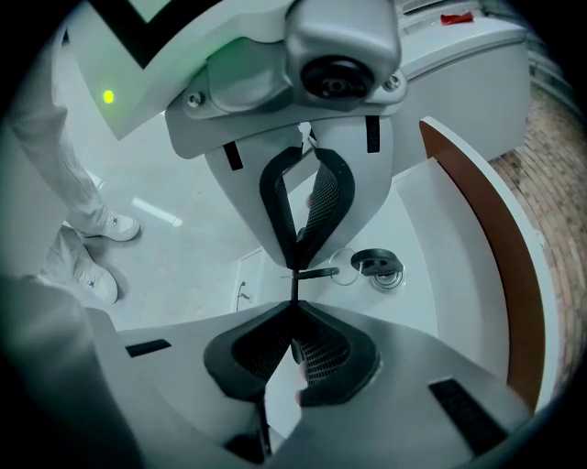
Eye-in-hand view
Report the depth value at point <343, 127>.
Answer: 0.060 m
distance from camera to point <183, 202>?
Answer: 0.457 m
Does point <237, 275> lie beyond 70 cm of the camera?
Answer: no
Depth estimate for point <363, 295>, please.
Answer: 0.169 m
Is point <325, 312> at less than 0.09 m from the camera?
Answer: yes
